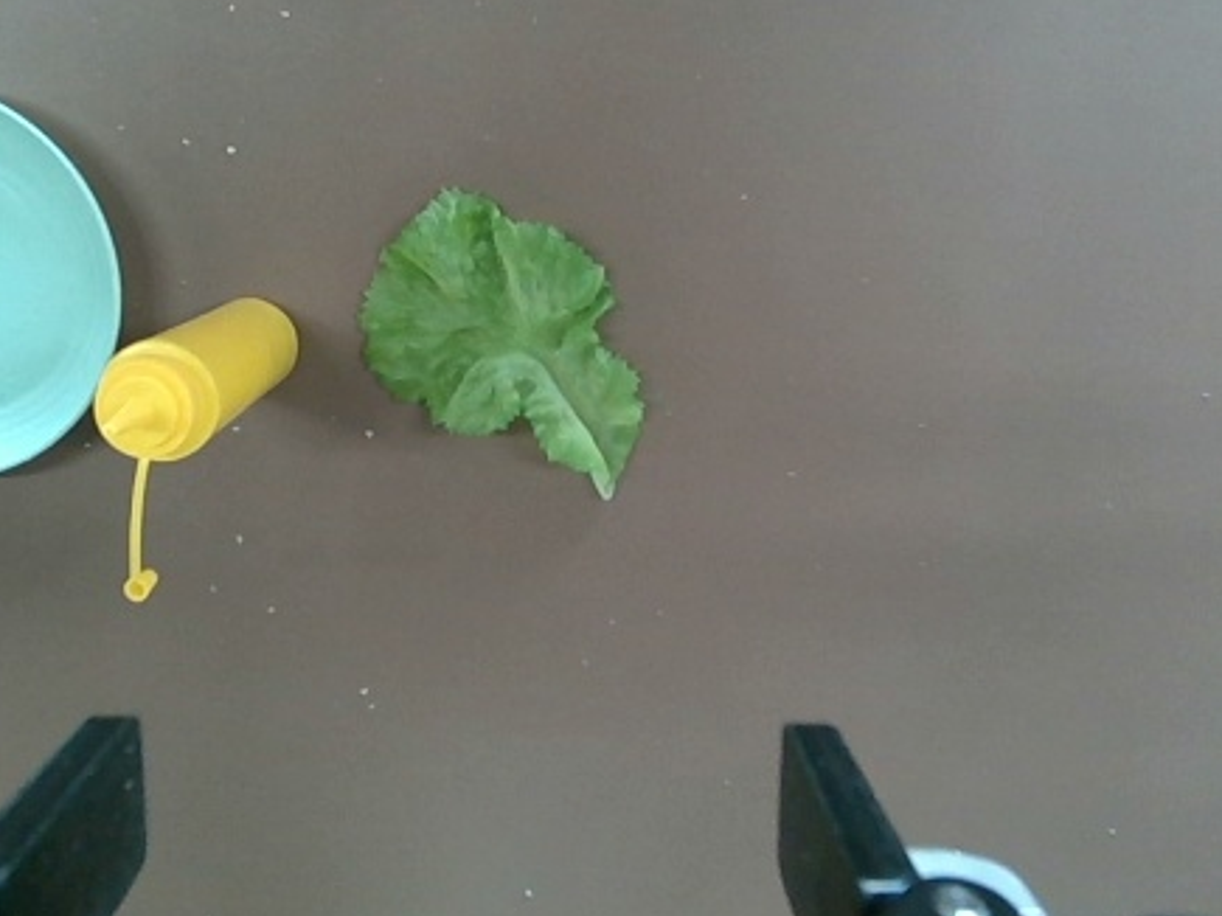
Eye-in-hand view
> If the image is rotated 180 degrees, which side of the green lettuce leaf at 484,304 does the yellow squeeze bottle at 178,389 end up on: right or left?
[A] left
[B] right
B
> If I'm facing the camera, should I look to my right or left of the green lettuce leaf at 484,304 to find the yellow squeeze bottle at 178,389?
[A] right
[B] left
A
